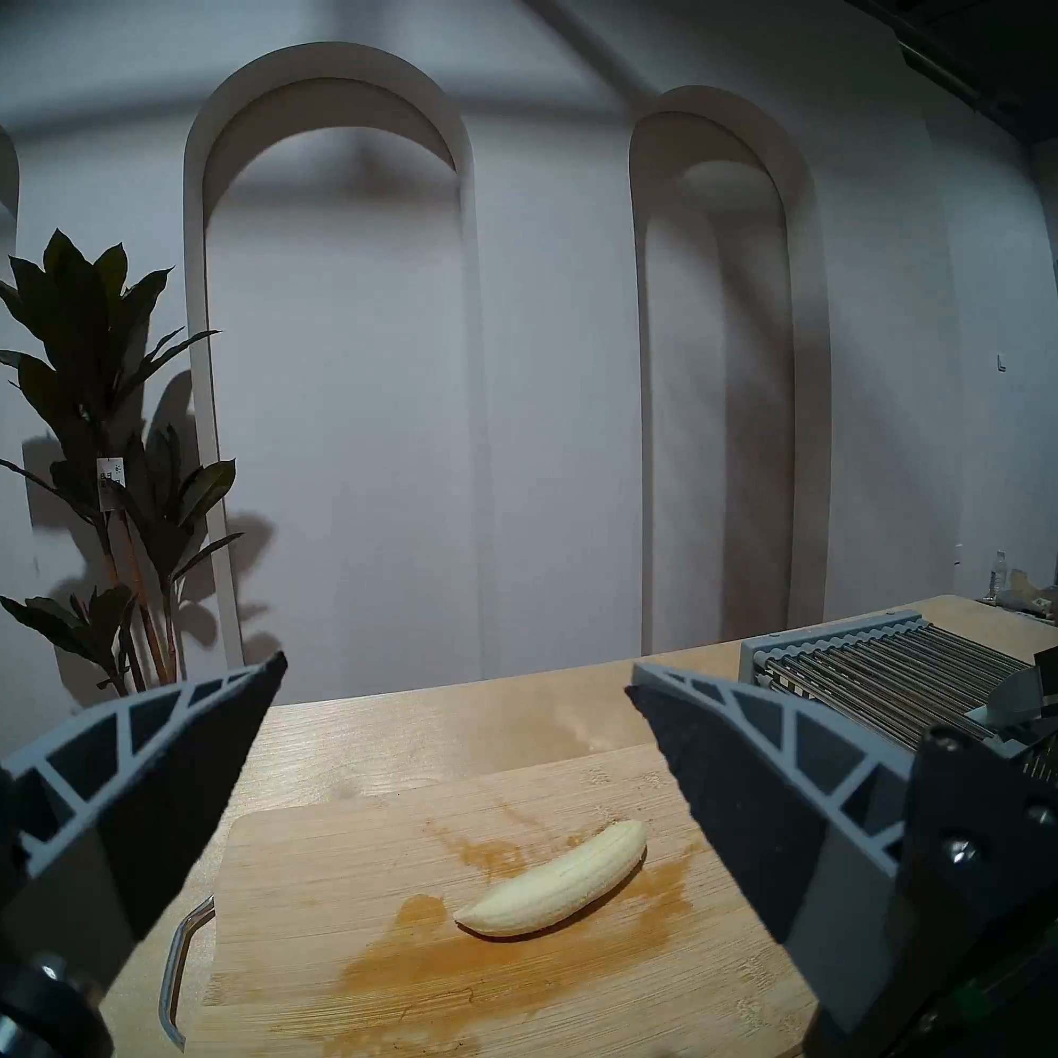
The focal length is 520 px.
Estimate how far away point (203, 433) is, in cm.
139.7
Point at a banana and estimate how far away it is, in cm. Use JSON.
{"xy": [559, 887], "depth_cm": 25.6}
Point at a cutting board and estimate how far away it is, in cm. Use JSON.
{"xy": [341, 953], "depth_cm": 24.3}
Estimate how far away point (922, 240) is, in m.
1.78
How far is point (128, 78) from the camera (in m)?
1.15
